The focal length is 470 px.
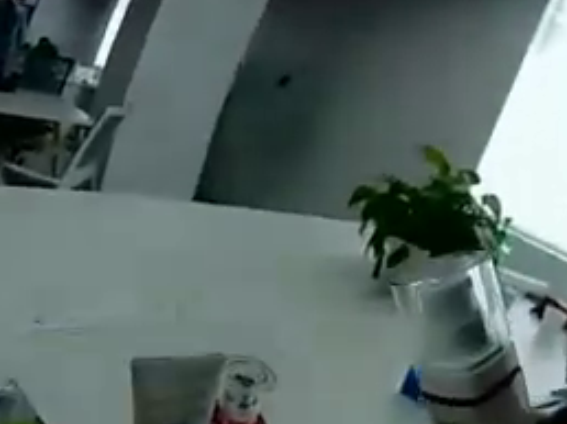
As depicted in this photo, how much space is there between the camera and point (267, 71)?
3.893 m

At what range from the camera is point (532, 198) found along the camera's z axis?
231.2 centimetres

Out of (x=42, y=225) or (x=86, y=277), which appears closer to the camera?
(x=86, y=277)

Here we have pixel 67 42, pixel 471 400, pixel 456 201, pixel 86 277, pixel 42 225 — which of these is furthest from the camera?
pixel 67 42

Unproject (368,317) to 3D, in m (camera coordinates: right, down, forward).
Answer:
(0.164, 0.207, 0.885)

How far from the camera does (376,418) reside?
0.545 metres

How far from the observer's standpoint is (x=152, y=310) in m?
0.663

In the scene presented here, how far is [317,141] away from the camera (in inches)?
133.40

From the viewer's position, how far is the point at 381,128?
9.877 feet

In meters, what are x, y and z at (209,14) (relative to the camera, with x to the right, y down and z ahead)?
(-0.556, -1.290, 2.864)

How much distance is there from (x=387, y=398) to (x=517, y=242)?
2046 mm

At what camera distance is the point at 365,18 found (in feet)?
10.617

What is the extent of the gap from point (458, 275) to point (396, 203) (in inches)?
38.82

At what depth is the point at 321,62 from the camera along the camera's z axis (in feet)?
11.369

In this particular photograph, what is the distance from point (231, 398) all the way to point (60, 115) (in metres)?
2.474

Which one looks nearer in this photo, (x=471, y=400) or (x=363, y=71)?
(x=471, y=400)

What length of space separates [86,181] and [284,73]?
211.2cm

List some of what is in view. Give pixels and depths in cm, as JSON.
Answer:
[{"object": "white tube", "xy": [172, 420], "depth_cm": 24.0}, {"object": "potted plant", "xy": [429, 216], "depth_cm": 103.0}]
